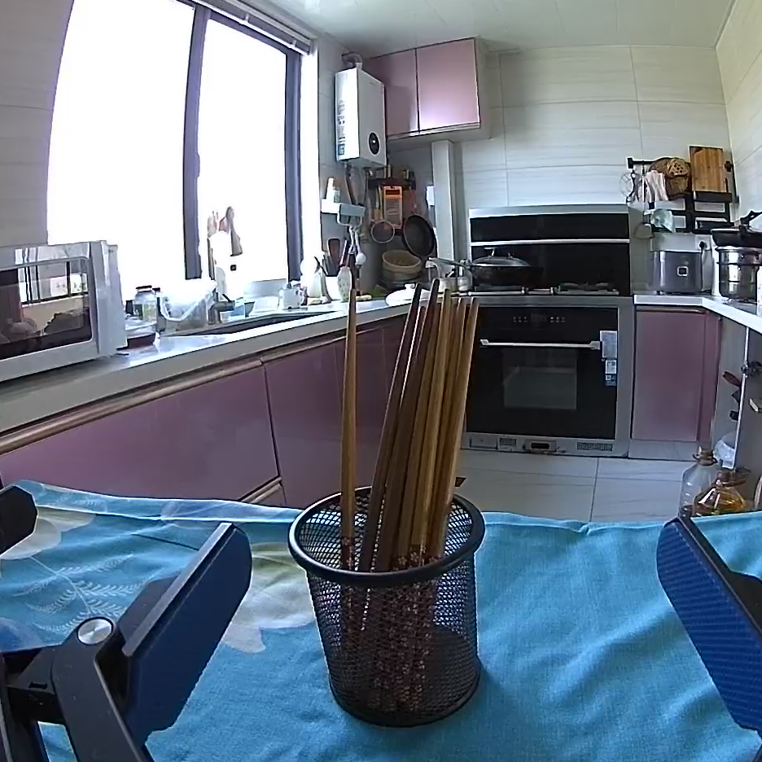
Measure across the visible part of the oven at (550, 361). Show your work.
Real size ≈ 77.8 cm
Edges: (546, 453), (554, 296)
Size in pixels = √((554 - 546)² + (453 - 296)²) = 157 px
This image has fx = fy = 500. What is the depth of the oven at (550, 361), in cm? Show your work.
Depth = focal length × real size / size in pixels = 500 × 77.8 / 157 = 247.8 cm
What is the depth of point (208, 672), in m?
0.232
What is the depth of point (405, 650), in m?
0.202
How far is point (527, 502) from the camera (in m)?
1.995
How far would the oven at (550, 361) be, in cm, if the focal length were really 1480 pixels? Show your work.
Depth = focal length × real size / size in pixels = 1480 × 77.8 / 157 = 733.4 cm
